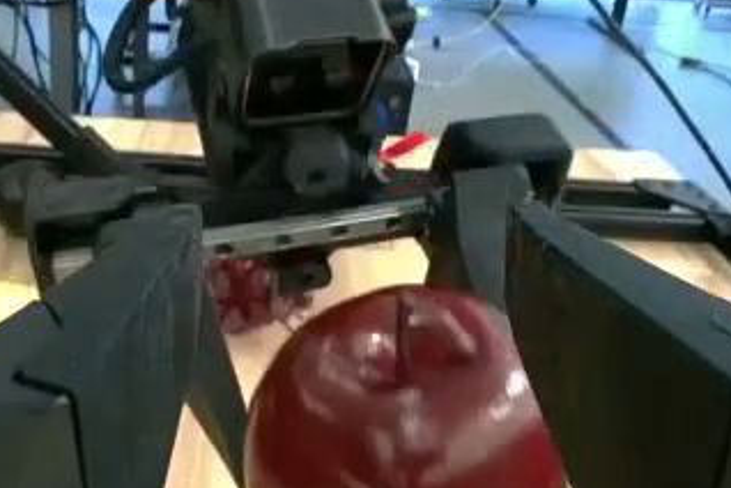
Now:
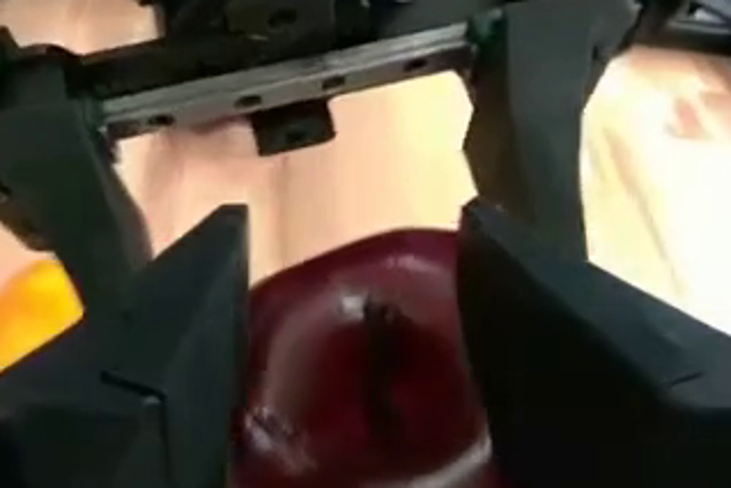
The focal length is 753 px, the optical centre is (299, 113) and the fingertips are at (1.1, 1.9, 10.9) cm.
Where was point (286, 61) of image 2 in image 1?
[309, 213]
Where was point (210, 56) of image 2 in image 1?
[261, 206]
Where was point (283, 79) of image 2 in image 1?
[306, 226]
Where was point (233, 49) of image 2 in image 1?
[277, 201]
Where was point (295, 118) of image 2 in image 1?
[308, 264]
